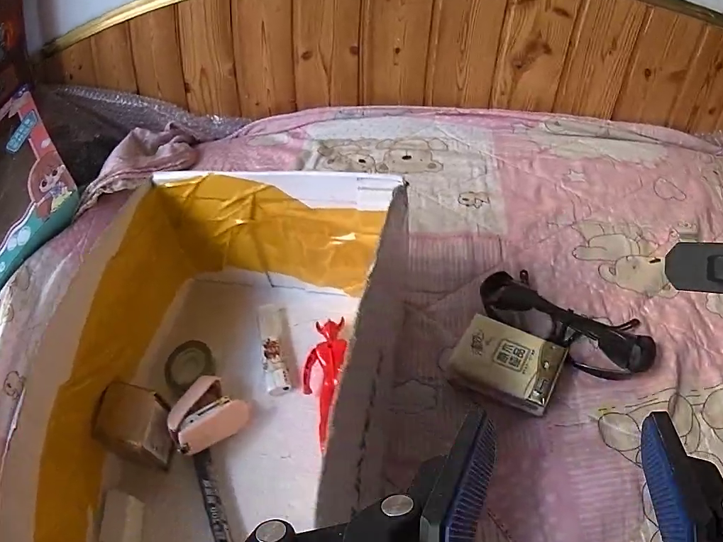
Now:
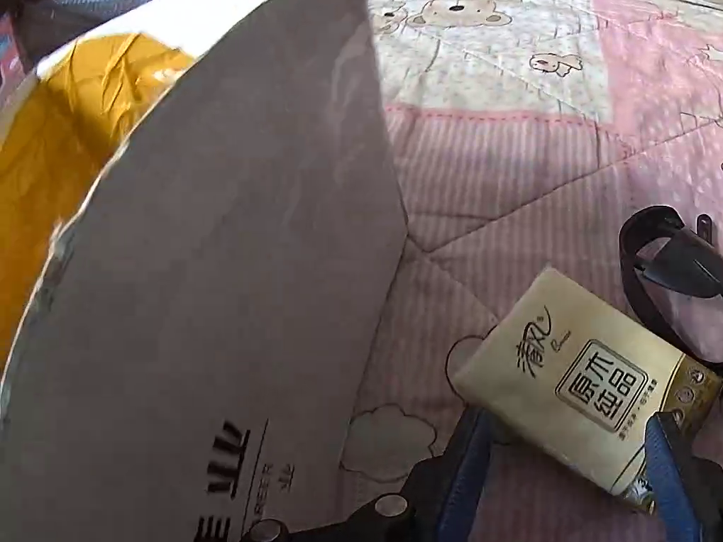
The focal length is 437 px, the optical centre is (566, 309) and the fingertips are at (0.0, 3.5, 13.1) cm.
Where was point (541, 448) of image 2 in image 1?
[486, 384]
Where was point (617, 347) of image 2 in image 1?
[515, 340]
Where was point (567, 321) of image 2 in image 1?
[491, 333]
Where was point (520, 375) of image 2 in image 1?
[474, 356]
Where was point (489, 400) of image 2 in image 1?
[460, 369]
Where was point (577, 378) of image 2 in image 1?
[499, 353]
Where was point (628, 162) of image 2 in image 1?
[517, 256]
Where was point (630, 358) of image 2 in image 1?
[521, 343]
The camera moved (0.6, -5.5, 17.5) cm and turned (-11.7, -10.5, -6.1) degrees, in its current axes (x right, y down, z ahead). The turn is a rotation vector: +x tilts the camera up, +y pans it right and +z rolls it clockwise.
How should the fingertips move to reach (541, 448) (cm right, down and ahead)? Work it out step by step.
Same point in image 1: (486, 384)
Lens distortion: small
Without the rotation = (486, 384) rotated by (11.7, 10.5, 6.1) degrees = (565, 289)
Disparity in y = 289 − 448 = -159 px
Pixels from centre = 289 − 309 = -20 px
Depth = (focal length × move down − pixels from centre × move ahead) ÷ disparity = (437 × (-5.5) − (-20) × 17.5) ÷ (-159) = (-2403.5 − (-350)) ÷ (-159) = -2053.5 ÷ (-159) = 12.9 cm
Right of the camera ≈ -0.8 cm
Down from the camera ≈ 4.3 cm
From the fingertips = (right, down, depth) − fingertips = (-0.8, 4.3, 12.9) − (0.0, 3.5, 13.1) = (-0.8, 0.8, -0.2) cm
If I closed now, would that point be between the fingertips? yes
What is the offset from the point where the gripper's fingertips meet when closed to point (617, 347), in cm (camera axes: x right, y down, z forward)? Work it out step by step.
Same point in image 1: (515, 340)
Lens distortion: small
Without the rotation = (515, 340) rotated by (11.7, 10.5, 6.1) degrees = (597, 249)
Disparity in y = 249 − 347 = -98 px
Pixels from centre = 249 − 309 = -60 px
Depth = (focal length × move down − pixels from centre × move ahead) ÷ disparity = (437 × (-5.5) − (-60) × 17.5) ÷ (-98) = (-2403.5 − (-1050)) ÷ (-98) = -1353.5 ÷ (-98) = 13.8 cm
Right of the camera = (x − centre x) × depth ÷ focal length = (617 − 566) × 13.8 ÷ 437 = 1.6 cm
Down from the camera = (y − centre y) × depth ÷ focal length = (347 − 309) × 13.8 ÷ 437 = 1.2 cm
From the fingertips = (right, down, depth) − fingertips = (1.6, 1.2, 13.8) − (0.0, 3.5, 13.1) = (1.6, -2.3, 0.7) cm
If I closed now, would that point be between the fingertips? no
